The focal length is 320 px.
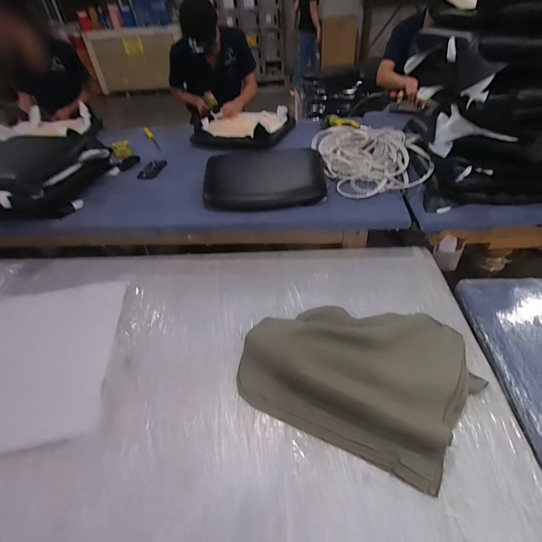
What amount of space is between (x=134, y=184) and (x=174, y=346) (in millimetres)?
733

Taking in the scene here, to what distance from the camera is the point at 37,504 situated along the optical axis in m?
0.628

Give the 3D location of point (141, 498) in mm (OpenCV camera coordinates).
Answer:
(-258, 452, 642)

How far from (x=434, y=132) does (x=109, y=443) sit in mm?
1217

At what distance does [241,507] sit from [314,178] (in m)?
1.064

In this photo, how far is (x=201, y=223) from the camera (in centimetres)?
120.0

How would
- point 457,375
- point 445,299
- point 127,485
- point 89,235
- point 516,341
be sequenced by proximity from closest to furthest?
point 127,485
point 457,375
point 516,341
point 445,299
point 89,235

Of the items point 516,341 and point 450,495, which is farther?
point 516,341

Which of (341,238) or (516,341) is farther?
(341,238)

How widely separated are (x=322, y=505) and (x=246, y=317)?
489 millimetres

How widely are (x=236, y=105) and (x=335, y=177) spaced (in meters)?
0.899

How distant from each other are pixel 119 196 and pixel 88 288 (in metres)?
0.373

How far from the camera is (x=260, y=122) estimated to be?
1.425 metres

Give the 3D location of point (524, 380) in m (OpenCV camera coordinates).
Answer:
(0.585, 0.253, 0.744)

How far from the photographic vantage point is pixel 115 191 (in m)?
1.234

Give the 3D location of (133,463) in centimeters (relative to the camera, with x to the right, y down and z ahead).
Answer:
(-29.3, 41.2, 69.0)

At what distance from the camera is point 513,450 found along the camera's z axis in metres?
0.649

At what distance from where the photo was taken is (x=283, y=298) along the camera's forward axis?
1.012m

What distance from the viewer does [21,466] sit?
67.4 cm

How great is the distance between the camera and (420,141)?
124.6 centimetres

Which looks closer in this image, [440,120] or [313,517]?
[313,517]

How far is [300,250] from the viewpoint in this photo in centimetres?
121.4

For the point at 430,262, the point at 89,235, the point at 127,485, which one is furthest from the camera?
the point at 89,235
